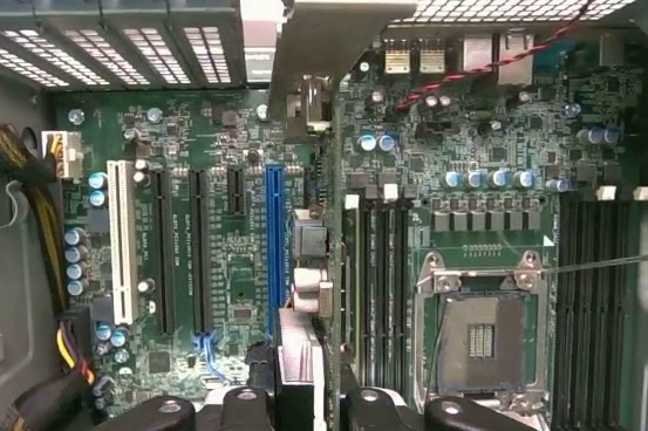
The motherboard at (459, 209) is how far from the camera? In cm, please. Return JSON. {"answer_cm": 25.3}
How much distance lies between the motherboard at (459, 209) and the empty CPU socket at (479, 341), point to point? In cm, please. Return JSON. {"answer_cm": 7.6}
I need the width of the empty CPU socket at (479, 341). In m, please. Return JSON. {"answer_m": 0.076}
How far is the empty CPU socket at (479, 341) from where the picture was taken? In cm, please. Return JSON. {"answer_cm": 26.0}
